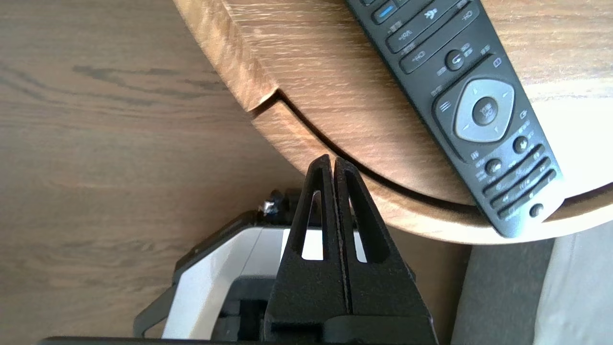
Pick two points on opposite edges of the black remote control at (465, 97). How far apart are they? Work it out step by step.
True size: about 4.6 cm
Opposite edges: (425, 123), (512, 67)
Size in pixels = sqrt((512 - 425)^2 + (123 - 67)^2) = 103 px
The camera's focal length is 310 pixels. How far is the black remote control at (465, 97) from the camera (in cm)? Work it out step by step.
Distance = focal length * true size / size in pixels = 310 * 4.6 / 103 = 13.8 cm
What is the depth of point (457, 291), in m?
0.956
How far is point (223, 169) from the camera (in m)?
0.786
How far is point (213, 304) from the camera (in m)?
0.579
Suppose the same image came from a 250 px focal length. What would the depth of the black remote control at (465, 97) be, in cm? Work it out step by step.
Distance = focal length * true size / size in pixels = 250 * 4.6 / 103 = 11.2 cm
